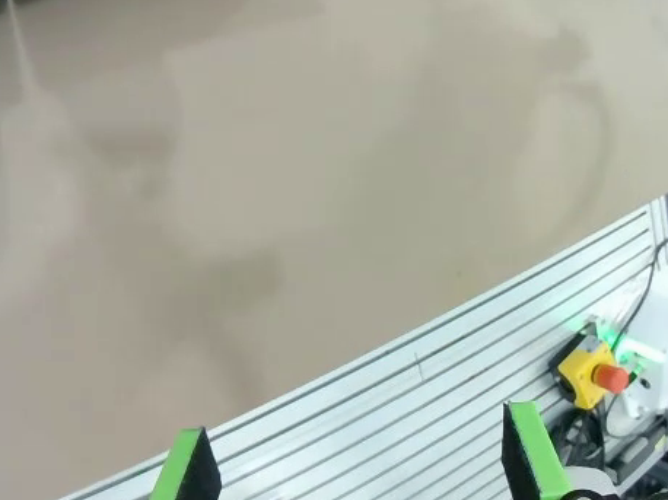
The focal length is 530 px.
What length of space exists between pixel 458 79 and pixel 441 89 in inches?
0.86

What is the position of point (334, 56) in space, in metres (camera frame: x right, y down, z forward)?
(0.000, -0.150, 0.392)

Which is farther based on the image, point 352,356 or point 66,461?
point 352,356

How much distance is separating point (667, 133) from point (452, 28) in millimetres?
346

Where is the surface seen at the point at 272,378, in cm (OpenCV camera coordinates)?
(-4.9, 10.0, 40.6)

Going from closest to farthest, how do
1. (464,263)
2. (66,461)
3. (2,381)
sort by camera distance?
(2,381) → (66,461) → (464,263)

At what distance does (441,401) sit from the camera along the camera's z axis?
2.115 feet

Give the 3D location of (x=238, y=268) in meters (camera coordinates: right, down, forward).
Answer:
(-0.070, 0.014, 0.385)

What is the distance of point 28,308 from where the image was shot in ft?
1.075

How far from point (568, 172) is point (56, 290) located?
0.474 m

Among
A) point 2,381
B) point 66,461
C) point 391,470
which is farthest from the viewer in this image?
point 391,470

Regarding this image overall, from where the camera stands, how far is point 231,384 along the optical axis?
39.3 centimetres

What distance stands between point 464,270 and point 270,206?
0.611 ft

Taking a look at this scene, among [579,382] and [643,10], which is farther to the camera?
[579,382]

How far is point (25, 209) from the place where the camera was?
1.050 feet

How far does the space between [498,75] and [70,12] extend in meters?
0.360

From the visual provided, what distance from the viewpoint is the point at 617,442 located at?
31.69 inches

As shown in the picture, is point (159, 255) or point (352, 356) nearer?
point (159, 255)

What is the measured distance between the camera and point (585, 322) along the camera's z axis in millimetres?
732

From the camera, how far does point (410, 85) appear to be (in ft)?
1.377

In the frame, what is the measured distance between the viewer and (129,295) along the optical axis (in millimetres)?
356

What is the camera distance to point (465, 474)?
68.2 cm

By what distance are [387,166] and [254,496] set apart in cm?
40.2
